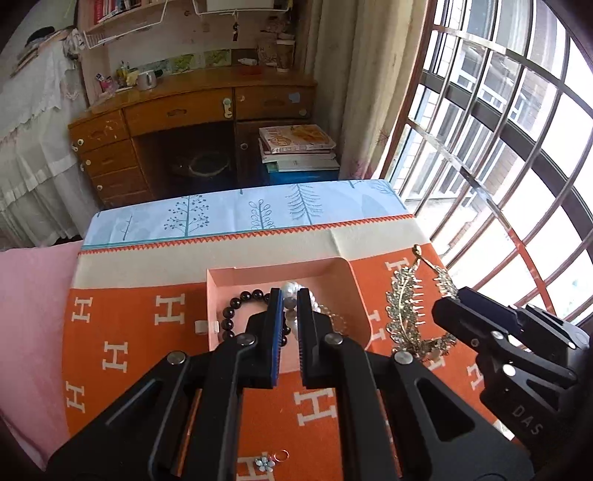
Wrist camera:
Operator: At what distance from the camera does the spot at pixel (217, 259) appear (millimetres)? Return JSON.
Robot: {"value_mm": 324}
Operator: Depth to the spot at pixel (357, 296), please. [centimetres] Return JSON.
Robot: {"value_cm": 26.1}
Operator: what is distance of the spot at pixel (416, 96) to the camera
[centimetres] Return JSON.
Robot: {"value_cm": 63.1}
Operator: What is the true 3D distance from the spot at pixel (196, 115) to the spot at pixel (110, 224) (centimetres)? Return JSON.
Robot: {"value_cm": 67.5}
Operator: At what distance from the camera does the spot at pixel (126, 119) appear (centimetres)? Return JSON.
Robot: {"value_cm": 71.3}
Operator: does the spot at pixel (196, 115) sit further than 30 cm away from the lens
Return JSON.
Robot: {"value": true}
